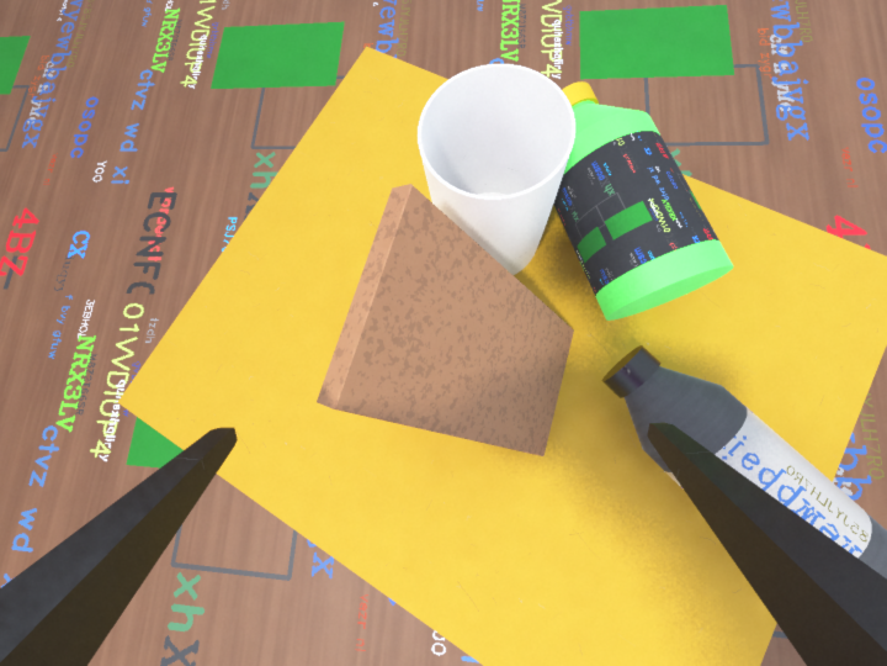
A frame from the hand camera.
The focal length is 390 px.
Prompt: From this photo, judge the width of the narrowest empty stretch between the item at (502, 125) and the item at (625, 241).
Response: approximately 5mm

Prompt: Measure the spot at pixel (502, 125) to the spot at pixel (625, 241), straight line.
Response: approximately 94mm

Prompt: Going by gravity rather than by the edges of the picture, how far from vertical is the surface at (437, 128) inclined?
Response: approximately 0 degrees

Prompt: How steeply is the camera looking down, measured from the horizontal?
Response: approximately 76 degrees

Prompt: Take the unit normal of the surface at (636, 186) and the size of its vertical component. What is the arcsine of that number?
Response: approximately 79 degrees

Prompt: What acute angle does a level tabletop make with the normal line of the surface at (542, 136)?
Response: approximately 0 degrees

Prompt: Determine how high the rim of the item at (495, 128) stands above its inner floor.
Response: approximately 103mm

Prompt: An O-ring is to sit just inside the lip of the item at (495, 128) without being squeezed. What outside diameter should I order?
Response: approximately 68mm

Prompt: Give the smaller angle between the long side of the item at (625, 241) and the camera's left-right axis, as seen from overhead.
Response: approximately 71 degrees

